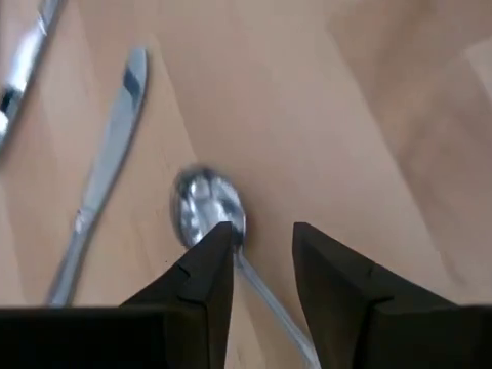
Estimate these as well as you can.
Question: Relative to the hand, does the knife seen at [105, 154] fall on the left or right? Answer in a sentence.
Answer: With respect to the fingers, the knife seen at [105, 154] is located on the left.

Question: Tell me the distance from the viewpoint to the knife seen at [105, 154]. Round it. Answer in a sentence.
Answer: The camera sees the knife seen at [105, 154] at a depth of 0.20 m.

